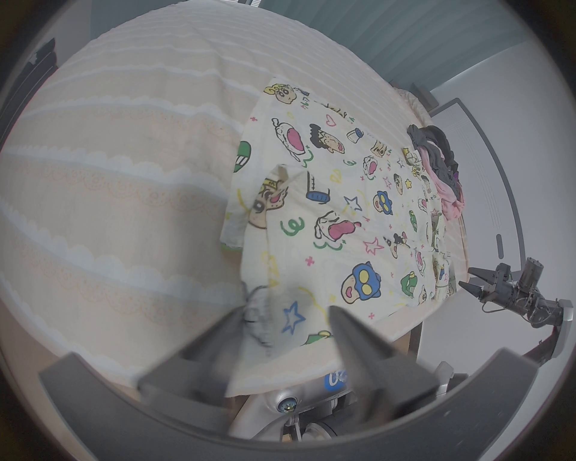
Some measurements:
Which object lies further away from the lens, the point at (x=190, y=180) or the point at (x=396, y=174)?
point at (x=396, y=174)

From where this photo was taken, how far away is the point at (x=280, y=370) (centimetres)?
10.2

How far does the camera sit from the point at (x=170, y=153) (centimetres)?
10.1

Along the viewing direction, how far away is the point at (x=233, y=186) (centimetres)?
11.8

